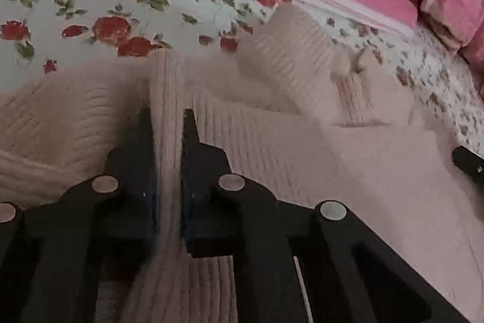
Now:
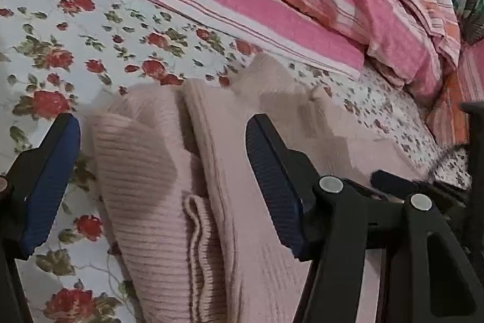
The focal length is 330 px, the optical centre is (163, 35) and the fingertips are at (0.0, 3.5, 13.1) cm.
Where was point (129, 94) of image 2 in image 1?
[56, 72]
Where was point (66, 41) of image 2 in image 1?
out of view
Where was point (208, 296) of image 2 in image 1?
out of view
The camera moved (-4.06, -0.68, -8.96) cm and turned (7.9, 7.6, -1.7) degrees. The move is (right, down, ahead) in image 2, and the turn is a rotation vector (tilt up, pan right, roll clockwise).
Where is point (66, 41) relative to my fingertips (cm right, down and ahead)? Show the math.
Same point in image 1: out of view, so can't triangulate
Estimated depth ≈ 22.1 cm
Right of the camera ≈ -6.7 cm
Down from the camera ≈ 0.4 cm
Offset = (right, down, depth) - fingertips = (-6.7, 0.4, 22.1) - (0.0, 3.5, 13.1) = (-6.7, -3.1, 9.0) cm
Between the fingers? no
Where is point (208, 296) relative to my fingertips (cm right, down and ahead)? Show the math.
Same point in image 1: out of view, so can't triangulate
Estimated depth ≈ 11.5 cm
Right of the camera ≈ 2.1 cm
Down from the camera ≈ 11.9 cm
Offset = (right, down, depth) - fingertips = (2.1, 11.9, 11.5) - (0.0, 3.5, 13.1) = (2.1, 8.4, -1.6) cm
Between the fingers? no
